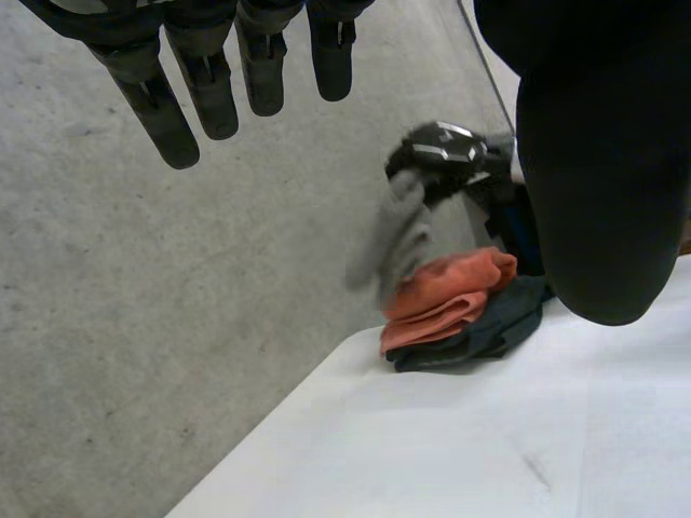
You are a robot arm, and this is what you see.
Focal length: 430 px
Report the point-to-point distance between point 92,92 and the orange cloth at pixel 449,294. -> 0.658 metres
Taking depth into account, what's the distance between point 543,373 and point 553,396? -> 0.049 metres
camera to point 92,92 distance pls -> 0.692 metres
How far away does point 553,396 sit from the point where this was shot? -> 0.446 metres
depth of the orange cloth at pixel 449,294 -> 0.593 metres
